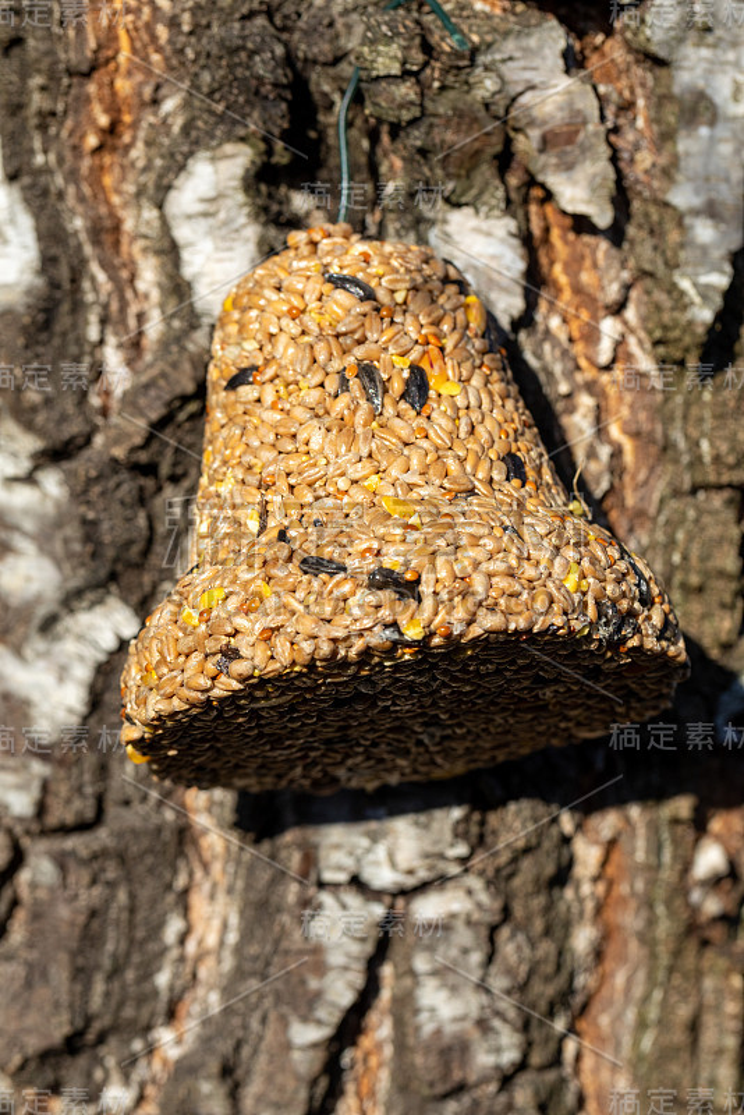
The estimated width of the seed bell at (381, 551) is eleven centimetres.
